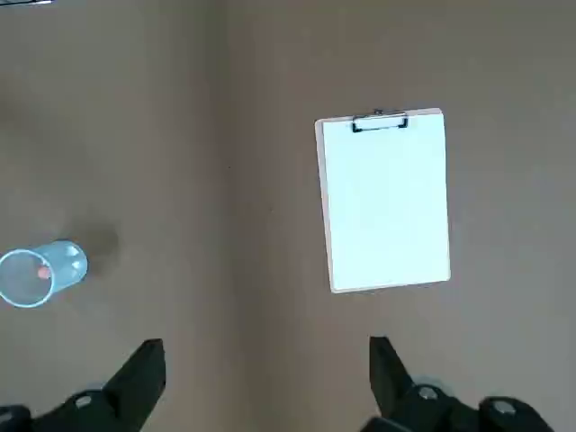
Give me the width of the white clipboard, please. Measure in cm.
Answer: 22.0
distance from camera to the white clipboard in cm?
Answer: 60.9
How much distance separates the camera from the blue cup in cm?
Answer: 56.5
